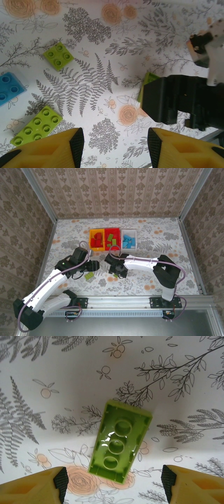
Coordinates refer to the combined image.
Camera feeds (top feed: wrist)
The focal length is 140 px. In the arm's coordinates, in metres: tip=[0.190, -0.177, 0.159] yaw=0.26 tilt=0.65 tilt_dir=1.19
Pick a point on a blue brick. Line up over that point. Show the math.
Blue brick: pixel (8, 87)
Going straight down, the gripper lands at: (79, 109)
Offset right in the picture ≈ -0.094 m
Offset up in the picture ≈ 0.036 m
Picture right, in the arm's axes = (cos(yaw), sin(yaw)) = (cos(0.26), sin(0.26)) = (0.966, 0.257)
Picture up, in the arm's axes = (-sin(yaw), cos(yaw)) = (-0.257, 0.966)
Move = offset right · picture right + offset up · picture up = -0.094 · (0.966, 0.257) + 0.036 · (-0.257, 0.966) = (-0.100, 0.011) m
Target = tip + move = (0.190, -0.177) + (-0.100, 0.011) = (0.090, -0.166) m
Length of the move = √((-0.100)² + 0.011²) = 0.101 m
Lined up already (within 0.02 m)? 0.101 ≥ 0.02, so no
